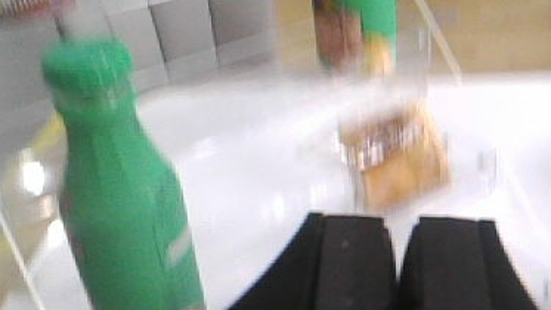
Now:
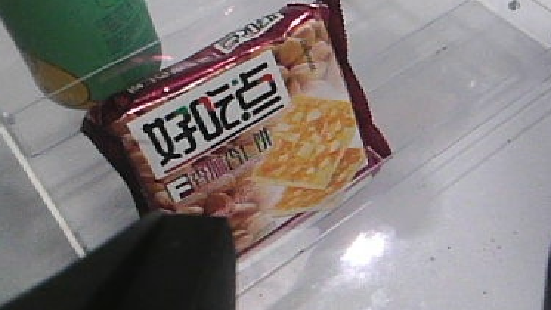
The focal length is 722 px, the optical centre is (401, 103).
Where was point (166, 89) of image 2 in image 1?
out of view
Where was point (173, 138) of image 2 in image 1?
out of view
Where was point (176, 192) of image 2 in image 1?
out of view
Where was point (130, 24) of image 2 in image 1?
[186, 288]
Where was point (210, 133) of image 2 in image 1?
out of view
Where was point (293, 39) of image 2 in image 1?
hidden
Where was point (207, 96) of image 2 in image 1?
out of view
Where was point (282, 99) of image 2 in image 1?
out of view
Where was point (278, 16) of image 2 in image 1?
hidden
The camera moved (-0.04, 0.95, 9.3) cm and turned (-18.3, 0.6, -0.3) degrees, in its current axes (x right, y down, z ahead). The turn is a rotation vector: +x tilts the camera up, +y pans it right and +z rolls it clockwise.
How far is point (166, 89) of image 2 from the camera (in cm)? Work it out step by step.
Match in image 1: out of view, so can't triangulate
Estimated depth ≈ 35.3 cm
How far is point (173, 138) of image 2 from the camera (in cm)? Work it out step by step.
Match in image 1: out of view, so can't triangulate
Estimated depth ≈ 35.5 cm
